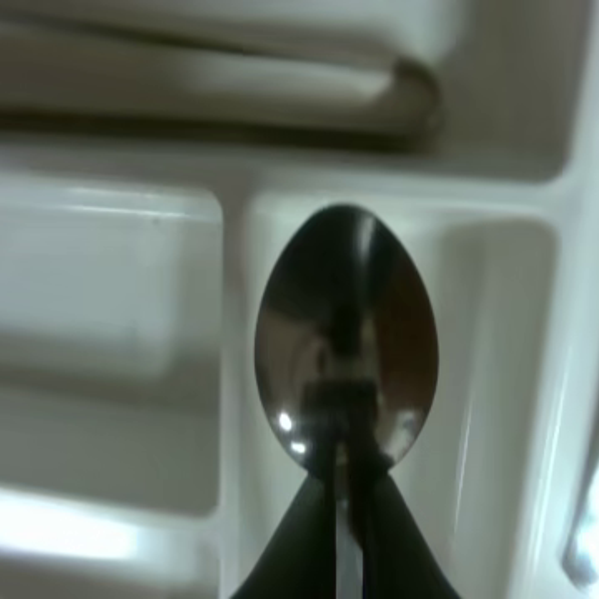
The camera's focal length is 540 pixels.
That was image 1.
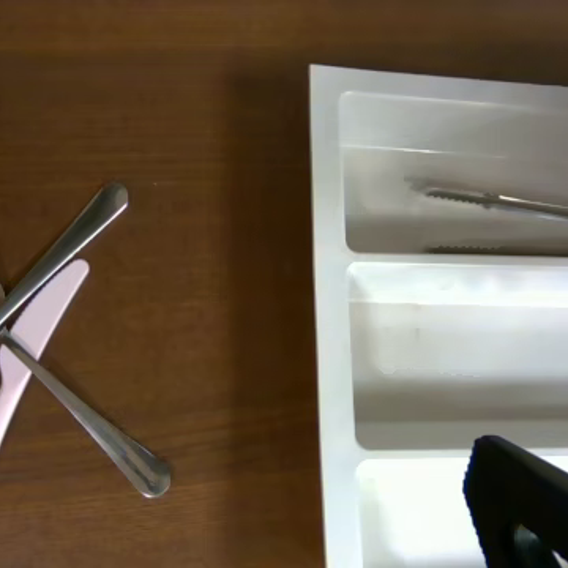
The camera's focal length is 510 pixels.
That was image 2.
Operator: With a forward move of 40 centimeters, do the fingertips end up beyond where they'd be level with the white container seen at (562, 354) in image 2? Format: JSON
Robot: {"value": true}
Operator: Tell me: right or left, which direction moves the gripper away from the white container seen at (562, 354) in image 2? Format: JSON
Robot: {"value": "left"}
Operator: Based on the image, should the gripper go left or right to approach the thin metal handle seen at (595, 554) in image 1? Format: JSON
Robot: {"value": "right"}
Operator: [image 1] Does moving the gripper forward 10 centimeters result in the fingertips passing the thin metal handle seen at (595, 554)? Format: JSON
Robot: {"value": true}
